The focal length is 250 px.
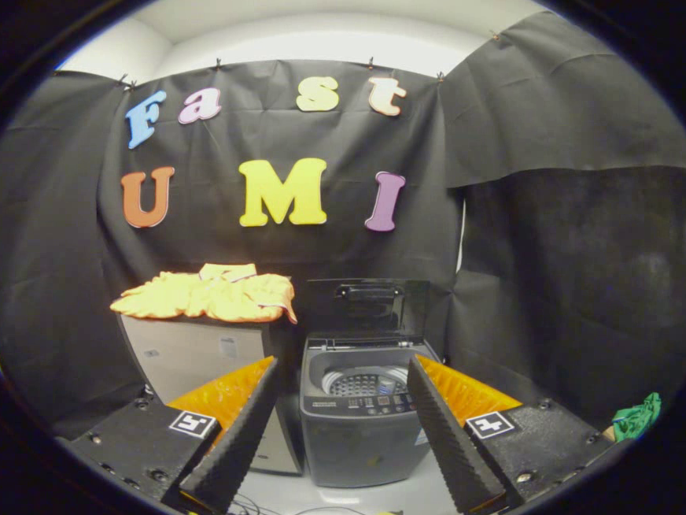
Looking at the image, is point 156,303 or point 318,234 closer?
point 156,303

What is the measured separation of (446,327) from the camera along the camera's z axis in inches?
40.60

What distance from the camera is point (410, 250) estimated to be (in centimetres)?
106.6

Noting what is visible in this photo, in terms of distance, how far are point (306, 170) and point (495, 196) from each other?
0.755 m

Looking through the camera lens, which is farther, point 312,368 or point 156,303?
point 312,368

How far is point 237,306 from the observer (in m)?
0.400

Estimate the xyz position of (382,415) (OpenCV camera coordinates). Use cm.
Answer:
(8.2, 38.6, 43.5)

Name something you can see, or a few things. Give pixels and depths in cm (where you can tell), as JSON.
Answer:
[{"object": "perforated drum", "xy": [365, 382]}, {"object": "black cloth wall", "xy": [547, 235], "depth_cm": 59.9}, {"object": "pale floor", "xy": [381, 494]}]

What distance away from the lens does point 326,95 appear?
0.908 meters

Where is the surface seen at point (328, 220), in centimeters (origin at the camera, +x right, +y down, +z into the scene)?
(-5.9, -17.2, 101.0)

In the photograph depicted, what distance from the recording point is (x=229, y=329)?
0.379 m

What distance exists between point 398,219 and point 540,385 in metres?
0.975

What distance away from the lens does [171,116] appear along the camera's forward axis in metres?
0.788

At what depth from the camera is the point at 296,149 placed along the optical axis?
93.7 cm

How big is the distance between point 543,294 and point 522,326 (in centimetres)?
16.0

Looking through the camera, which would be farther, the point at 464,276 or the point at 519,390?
the point at 464,276

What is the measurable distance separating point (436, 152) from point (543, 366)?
3.595 feet

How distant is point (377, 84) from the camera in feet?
3.017
